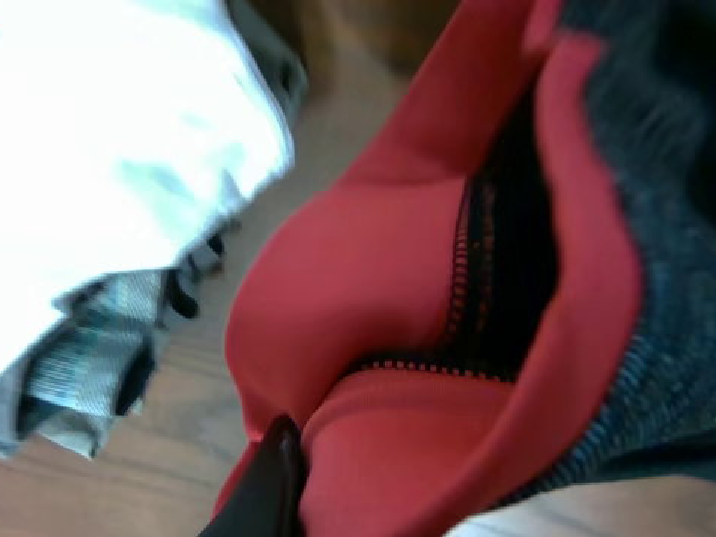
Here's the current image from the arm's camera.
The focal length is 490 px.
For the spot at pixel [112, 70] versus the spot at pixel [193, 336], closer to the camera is the spot at pixel [112, 70].
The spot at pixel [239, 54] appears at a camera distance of 158 millimetres.
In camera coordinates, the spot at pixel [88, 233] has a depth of 166 millimetres.
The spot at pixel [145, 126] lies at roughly 154 millimetres from the camera.
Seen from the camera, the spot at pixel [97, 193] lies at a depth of 156 millimetres.
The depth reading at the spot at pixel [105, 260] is 174 millimetres.
